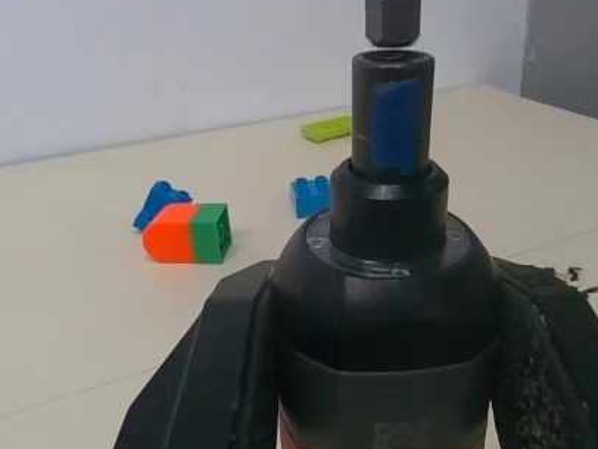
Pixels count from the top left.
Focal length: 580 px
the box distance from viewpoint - Not in this picture.
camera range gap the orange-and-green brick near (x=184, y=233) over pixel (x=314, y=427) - 0.29 m.
